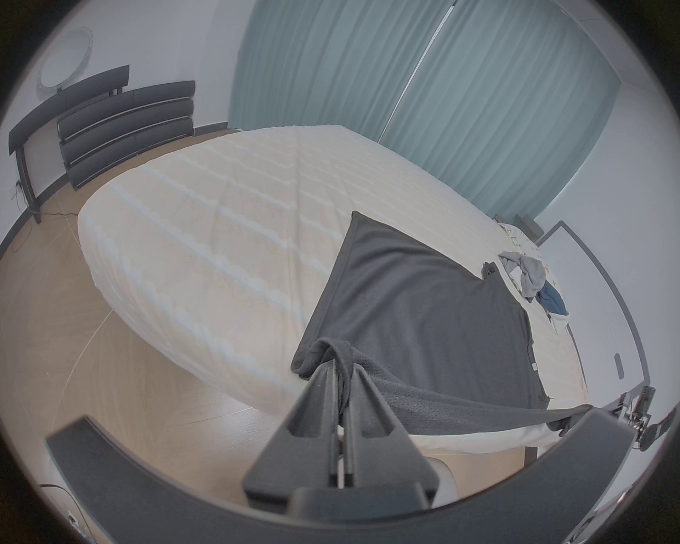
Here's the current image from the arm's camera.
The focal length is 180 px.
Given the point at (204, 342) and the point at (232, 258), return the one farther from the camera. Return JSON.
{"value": "point at (232, 258)"}
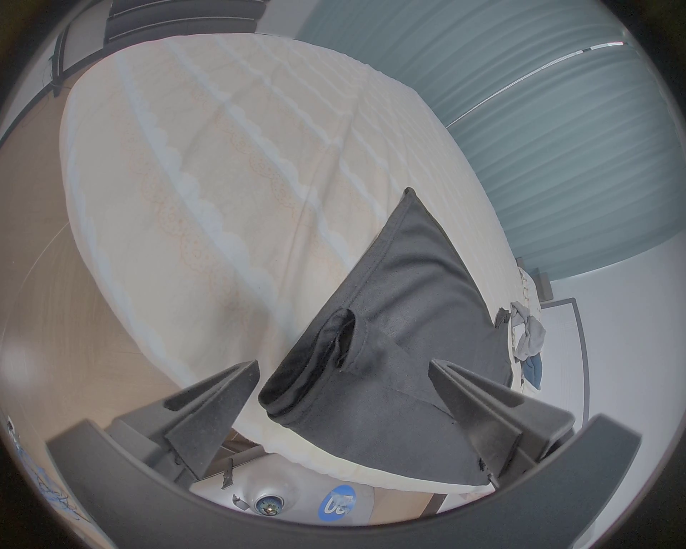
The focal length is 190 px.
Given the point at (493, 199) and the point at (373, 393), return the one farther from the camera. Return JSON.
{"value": "point at (493, 199)"}
